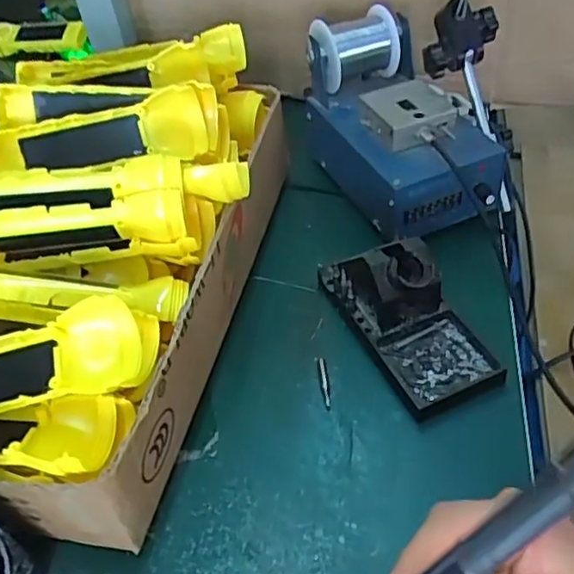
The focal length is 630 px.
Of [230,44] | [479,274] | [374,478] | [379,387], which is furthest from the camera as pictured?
[230,44]

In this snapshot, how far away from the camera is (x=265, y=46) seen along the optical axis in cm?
74.9

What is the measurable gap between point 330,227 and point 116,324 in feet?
0.95

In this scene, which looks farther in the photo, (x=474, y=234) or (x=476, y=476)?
(x=474, y=234)

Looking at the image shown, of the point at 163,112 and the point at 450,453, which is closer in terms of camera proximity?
the point at 450,453

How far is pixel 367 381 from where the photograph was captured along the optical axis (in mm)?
466

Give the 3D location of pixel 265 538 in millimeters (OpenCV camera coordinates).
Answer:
(-13, 155, 389)

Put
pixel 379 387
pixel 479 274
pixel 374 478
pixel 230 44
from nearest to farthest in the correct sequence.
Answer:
pixel 374 478 → pixel 379 387 → pixel 479 274 → pixel 230 44

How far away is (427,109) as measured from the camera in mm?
548

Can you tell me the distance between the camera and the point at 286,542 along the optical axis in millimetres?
385

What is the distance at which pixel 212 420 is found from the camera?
45.3 cm

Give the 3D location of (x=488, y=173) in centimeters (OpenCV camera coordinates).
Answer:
(17.7, -10.0, 55.0)

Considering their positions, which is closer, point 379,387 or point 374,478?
point 374,478

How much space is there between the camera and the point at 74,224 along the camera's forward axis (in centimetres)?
42.4

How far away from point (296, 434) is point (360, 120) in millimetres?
310

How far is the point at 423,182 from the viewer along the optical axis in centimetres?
52.6

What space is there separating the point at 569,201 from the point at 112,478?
70.9 centimetres

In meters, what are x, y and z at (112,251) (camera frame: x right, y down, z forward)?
(-0.121, -0.024, 0.446)

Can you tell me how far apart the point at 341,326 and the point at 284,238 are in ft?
0.40

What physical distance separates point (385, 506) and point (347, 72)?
1.365 feet

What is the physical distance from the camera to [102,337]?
353 millimetres

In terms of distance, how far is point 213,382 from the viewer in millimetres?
478

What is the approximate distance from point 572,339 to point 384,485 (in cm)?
41.6
